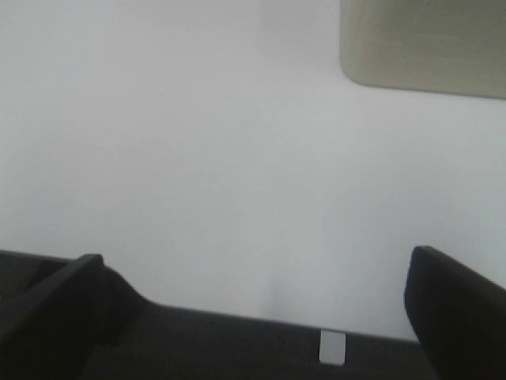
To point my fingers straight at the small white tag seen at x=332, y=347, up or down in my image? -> down
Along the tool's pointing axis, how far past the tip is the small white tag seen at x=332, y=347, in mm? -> 130 millimeters
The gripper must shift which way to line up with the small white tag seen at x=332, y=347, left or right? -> right
